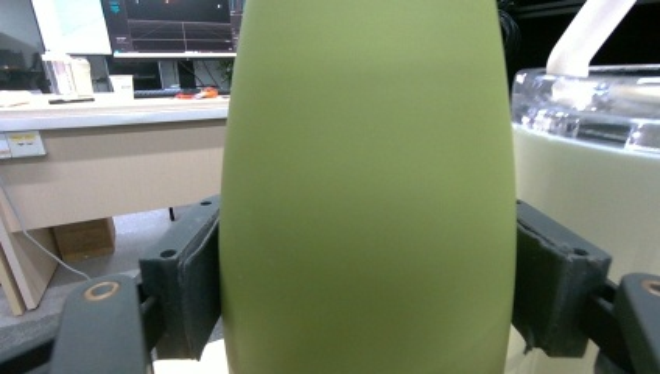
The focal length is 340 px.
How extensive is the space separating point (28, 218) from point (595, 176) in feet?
5.139

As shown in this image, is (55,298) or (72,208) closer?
(72,208)

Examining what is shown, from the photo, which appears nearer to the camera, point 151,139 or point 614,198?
point 614,198

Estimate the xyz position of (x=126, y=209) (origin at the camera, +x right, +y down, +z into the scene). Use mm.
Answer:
(-790, 86, 1307)

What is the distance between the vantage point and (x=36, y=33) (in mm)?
3405

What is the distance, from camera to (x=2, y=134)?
1048mm

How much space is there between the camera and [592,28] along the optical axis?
10.9cm

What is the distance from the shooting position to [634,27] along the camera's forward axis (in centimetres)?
82.2

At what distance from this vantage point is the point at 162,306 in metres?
0.069

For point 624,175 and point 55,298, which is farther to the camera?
point 55,298

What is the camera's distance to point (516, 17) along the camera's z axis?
3.556ft

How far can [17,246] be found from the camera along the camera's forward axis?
1201 mm

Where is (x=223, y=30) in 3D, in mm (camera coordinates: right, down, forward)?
(-502, -739, 1582)

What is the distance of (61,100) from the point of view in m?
1.222

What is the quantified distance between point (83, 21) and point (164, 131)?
2.966 meters

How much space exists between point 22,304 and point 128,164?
0.660m

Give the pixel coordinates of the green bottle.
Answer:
(366, 187)
